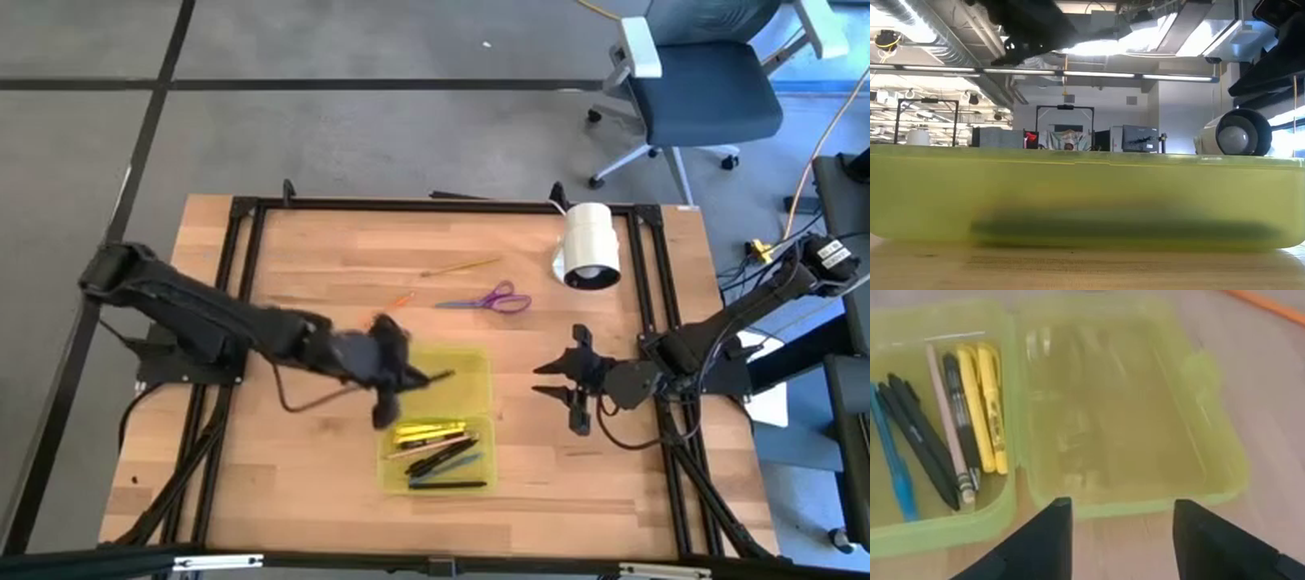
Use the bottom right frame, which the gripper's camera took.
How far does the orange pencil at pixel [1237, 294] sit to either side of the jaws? 136 mm to the right
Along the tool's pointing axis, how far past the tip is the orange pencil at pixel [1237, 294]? About 327 mm
